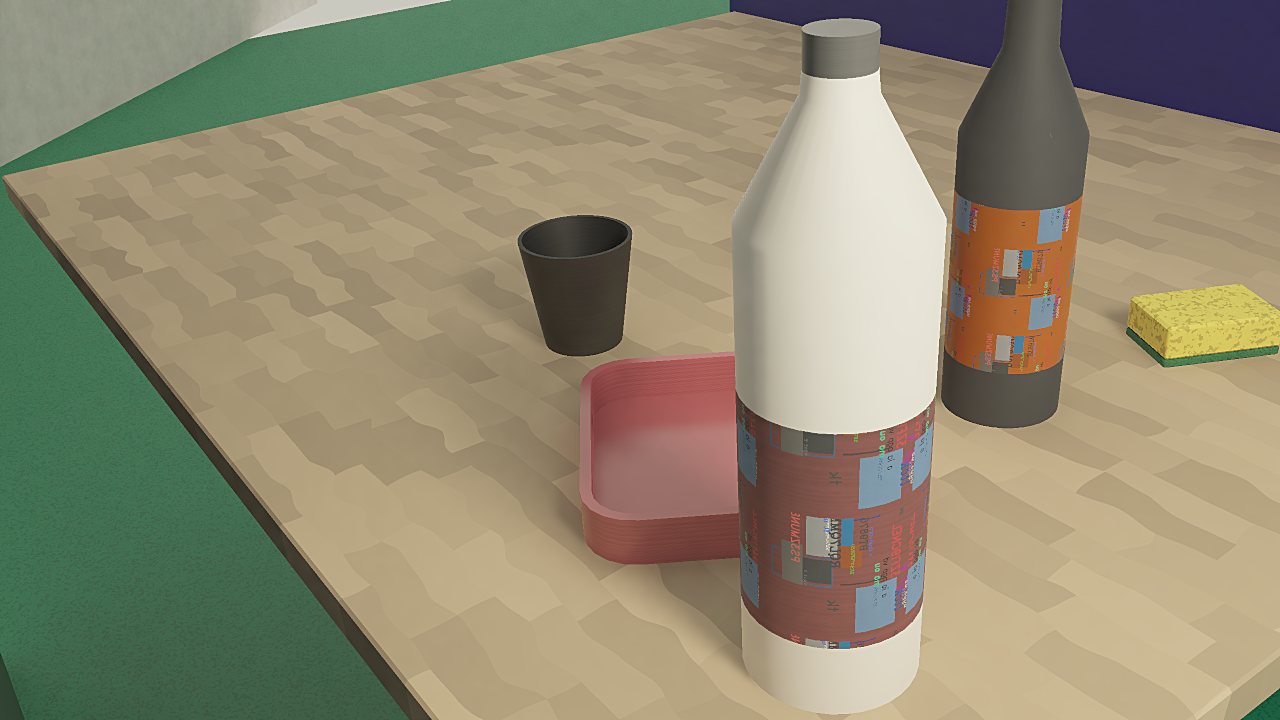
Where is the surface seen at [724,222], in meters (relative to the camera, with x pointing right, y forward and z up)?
(0.079, 1.132, 0.128)

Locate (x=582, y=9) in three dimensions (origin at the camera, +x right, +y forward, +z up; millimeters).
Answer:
(-237, 5014, 1444)

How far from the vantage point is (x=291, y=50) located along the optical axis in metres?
4.672

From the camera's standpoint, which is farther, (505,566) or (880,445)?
(505,566)

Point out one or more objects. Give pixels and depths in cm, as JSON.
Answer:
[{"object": "sponge", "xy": [1204, 325], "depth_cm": 83.3}, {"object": "bottle", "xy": [835, 387], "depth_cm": 49.2}]

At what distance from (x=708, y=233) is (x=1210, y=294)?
0.426 meters

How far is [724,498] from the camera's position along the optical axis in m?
0.732

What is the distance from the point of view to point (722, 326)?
942 millimetres

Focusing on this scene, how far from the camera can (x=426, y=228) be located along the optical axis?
1.164 metres

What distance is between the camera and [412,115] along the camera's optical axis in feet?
4.942

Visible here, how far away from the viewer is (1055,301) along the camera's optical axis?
2.463ft

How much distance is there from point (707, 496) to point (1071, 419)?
251mm

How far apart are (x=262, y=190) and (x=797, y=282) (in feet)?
3.110

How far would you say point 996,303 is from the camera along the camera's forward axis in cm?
75.0

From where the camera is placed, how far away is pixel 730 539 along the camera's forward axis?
679 mm

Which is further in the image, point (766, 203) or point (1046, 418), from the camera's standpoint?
point (1046, 418)

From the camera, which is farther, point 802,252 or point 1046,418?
point 1046,418

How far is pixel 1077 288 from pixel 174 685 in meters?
1.210
